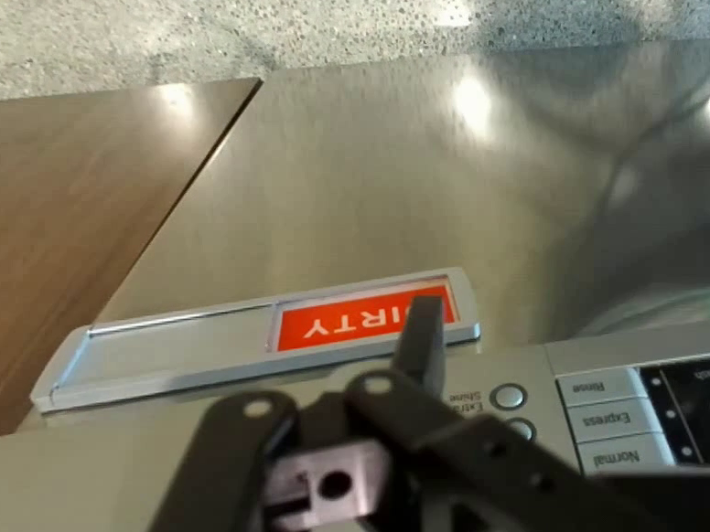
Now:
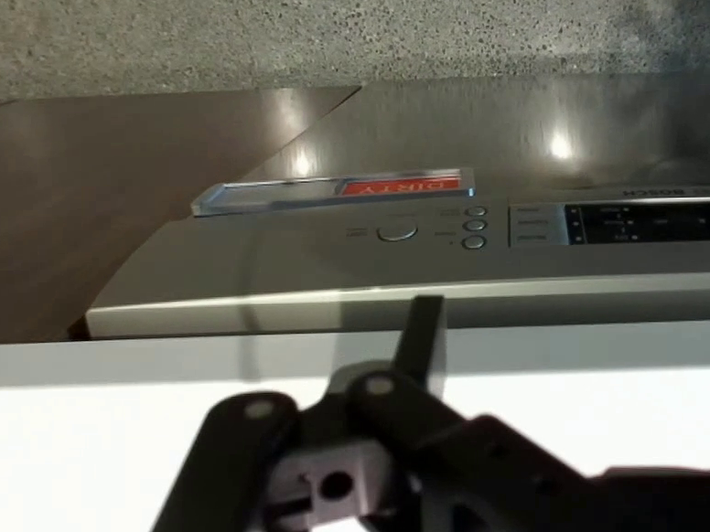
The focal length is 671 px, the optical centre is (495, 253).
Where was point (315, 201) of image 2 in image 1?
[238, 371]
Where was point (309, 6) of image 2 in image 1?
out of view
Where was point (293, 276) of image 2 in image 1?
out of view
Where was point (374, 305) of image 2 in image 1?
out of view
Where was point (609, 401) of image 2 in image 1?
out of view
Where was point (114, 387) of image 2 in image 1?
out of view
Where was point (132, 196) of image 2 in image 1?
out of view
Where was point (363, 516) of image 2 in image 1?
on the gripper
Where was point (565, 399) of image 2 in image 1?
out of view
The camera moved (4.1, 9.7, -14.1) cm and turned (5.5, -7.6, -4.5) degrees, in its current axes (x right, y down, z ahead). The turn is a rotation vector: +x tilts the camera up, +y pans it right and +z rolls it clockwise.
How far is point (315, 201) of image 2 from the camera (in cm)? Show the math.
Match in image 1: (238, 371)
Lens distortion: small
Corrected for the turn = (238, 371) rotated by (-5.5, 7.6, 4.5) degrees = (321, 416)
Shift in y = 416 − 201 = 215 px
Pixels from centre = 416 − 253 = 163 px
Depth = (focal length × move down − pixels from centre × move ahead) ÷ shift = (671 × 9.7 − 163 × (-14.1)) ÷ 215 = (6508.7 − (-2298.3)) ÷ 215 = 8807 ÷ 215 = 41.0 cm
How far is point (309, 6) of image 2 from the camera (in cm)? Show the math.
Match in image 1: out of view, so can't triangulate
Depth ≈ 101.1 cm
